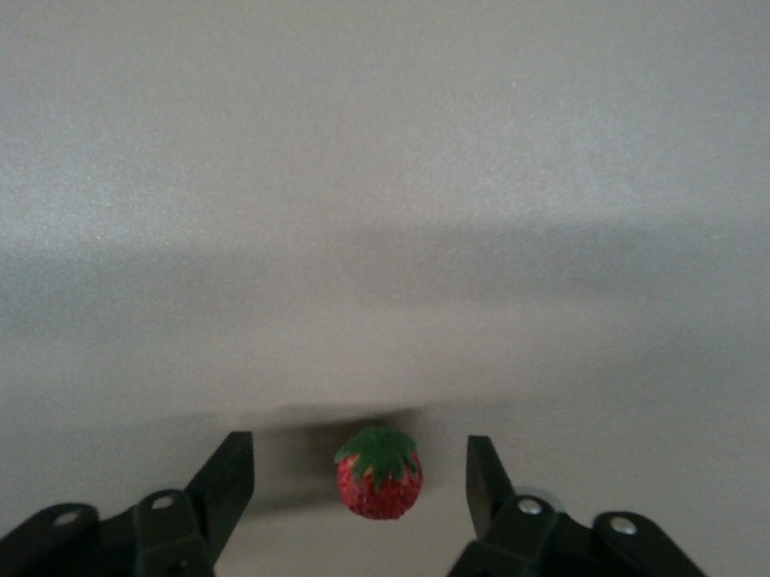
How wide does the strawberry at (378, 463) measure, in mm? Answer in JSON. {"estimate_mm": 30}
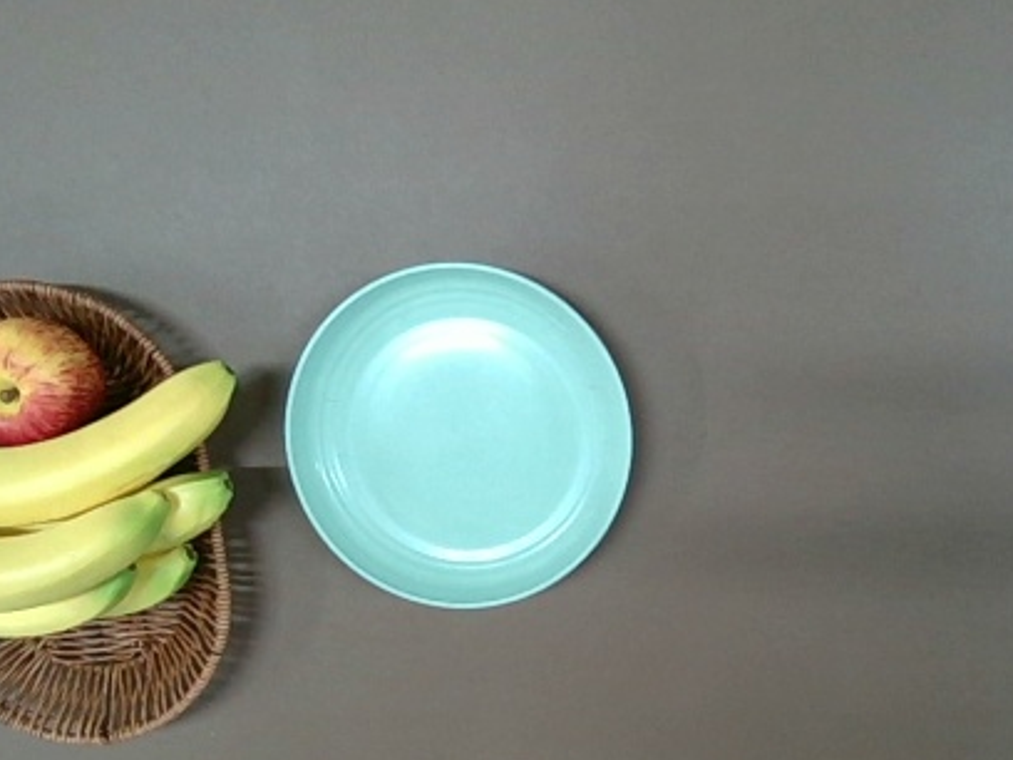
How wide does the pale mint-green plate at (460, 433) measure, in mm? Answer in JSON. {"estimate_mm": 197}
